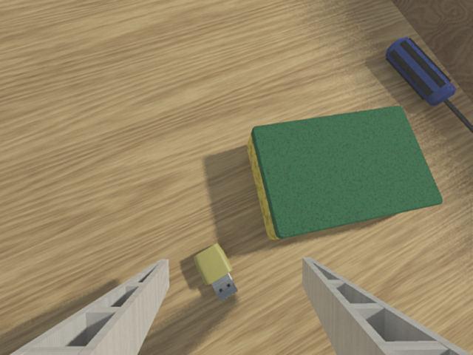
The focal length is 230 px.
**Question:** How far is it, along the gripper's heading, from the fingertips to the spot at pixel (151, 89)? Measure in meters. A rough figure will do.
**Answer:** 0.07 m

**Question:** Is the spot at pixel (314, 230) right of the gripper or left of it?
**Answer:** right

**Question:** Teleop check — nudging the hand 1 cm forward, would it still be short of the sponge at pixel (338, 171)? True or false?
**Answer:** true

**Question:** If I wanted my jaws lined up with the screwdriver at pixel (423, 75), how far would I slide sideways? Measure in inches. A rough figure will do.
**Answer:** right: 6 in

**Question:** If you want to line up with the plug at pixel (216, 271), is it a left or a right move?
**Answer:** left

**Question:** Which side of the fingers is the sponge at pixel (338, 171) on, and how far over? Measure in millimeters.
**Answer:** right: 64 mm

